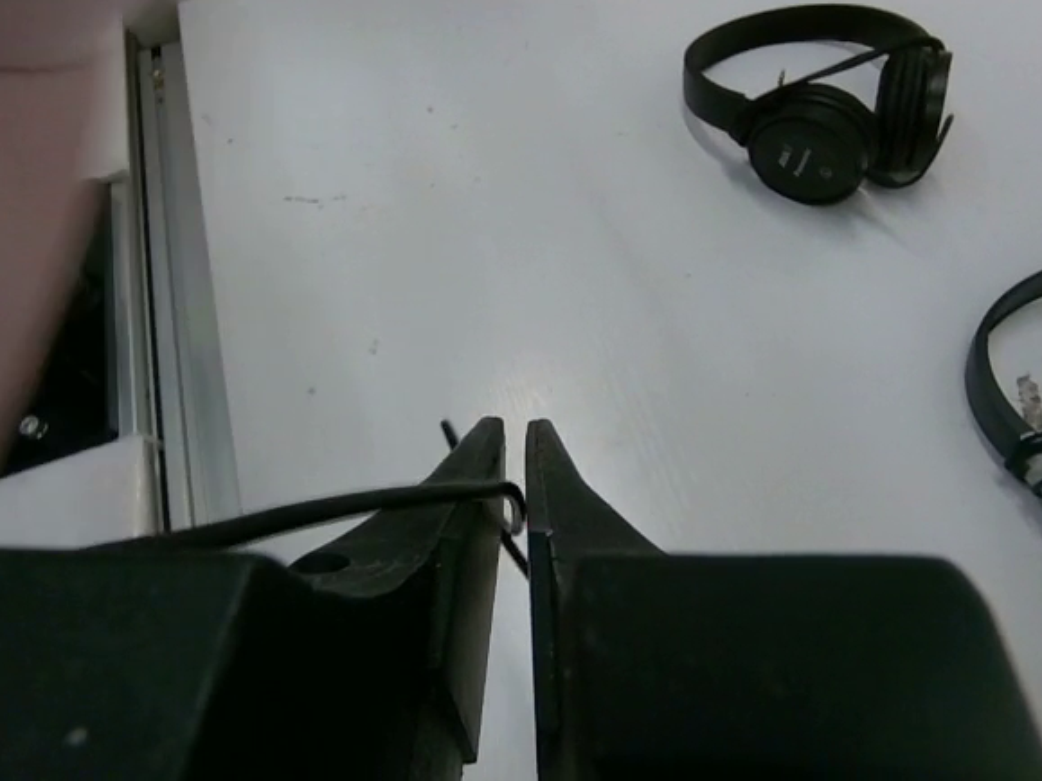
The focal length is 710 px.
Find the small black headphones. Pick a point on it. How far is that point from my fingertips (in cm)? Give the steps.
Where the fingertips would meet: pixel (513, 435), depth ≈ 14.9 cm
Small black headphones: pixel (816, 141), depth ≈ 37.8 cm
Forward = object depth - fingertip depth = 37.8 - 14.9 = 22.9 cm
Right of the fingertips ≈ 15.4 cm
Down from the fingertips ≈ -12.8 cm
Total distance = √(forward² + right² + down²) = √(22.9² + 15.4² + (-12.8)²) = 30.4 cm
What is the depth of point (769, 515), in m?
0.326
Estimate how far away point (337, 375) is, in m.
0.381
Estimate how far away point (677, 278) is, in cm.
39.8
